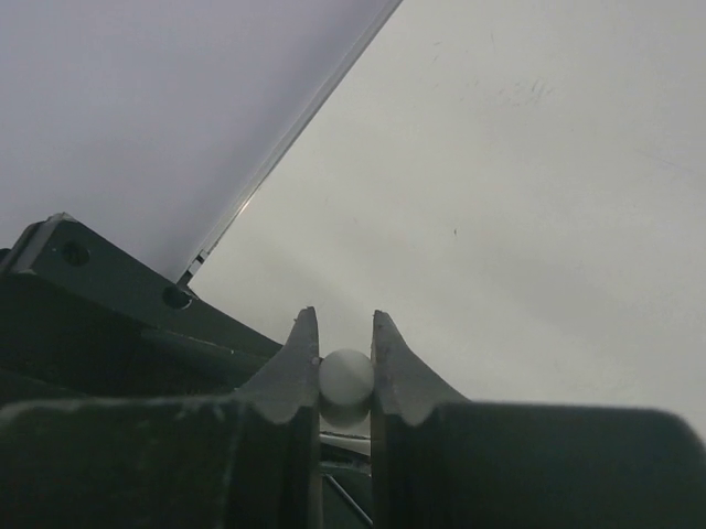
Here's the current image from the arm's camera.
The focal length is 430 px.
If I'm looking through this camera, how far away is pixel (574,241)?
about 44.6 cm
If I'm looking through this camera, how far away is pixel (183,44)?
about 53.0 cm
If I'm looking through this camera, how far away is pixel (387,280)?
about 51.5 cm
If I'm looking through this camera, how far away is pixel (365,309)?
about 51.5 cm
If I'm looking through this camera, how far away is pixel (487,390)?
about 43.5 cm
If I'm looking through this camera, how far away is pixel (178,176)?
about 62.2 cm
